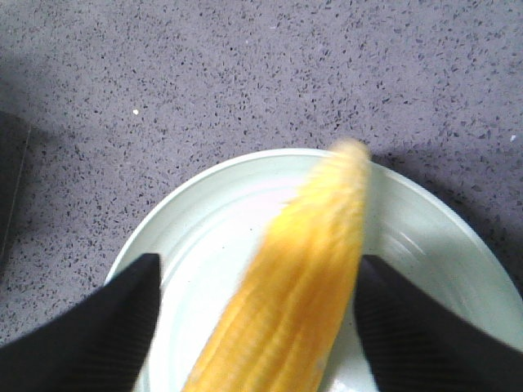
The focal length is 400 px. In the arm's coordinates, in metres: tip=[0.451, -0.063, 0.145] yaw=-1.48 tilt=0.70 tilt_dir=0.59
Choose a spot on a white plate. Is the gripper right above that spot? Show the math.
White plate: pixel (206, 228)
Where the gripper would land: (292, 284)
Error right in the image ≈ -0.059 m
Error up in the image ≈ 0.027 m
Image right, in the arm's axes = (cos(yaw), sin(yaw)) = (cos(-1.48), sin(-1.48)) = (0.091, -0.996)
Image up, in the arm's axes = (-sin(yaw), cos(yaw)) = (0.996, 0.091)
Move = error right × image right + error up × image up = -0.059 × (0.091, -0.996) + 0.027 × (0.996, 0.091) = (0.022, 0.061) m
Target = tip + move = (0.451, -0.063) + (0.022, 0.061) = (0.473, -0.002) m
Distance to move = √(0.022² + 0.061²) = 0.065 m
Lined up (within 0.02 m)? 0.065 ≥ 0.02, so no
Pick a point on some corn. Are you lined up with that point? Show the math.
Corn: pixel (270, 345)
Where the gripper would land: (292, 284)
Error right in the image ≈ -0.008 m
Error up in the image ≈ -0.021 m
Image right, in the arm's axes = (cos(yaw), sin(yaw)) = (cos(-1.48), sin(-1.48)) = (0.091, -0.996)
Image up, in the arm's axes = (-sin(yaw), cos(yaw)) = (0.996, 0.091)
Move = error right × image right + error up × image up = -0.008 × (0.091, -0.996) + (-0.021) × (0.996, 0.091) = (-0.022, 0.006) m
Target = tip + move = (0.451, -0.063) + (-0.022, 0.006) = (0.429, -0.057) m
Distance to move = √((-0.022)² + 0.006²) = 0.023 m
Lined up (within 0.02 m)? 0.023 ≥ 0.02, so no
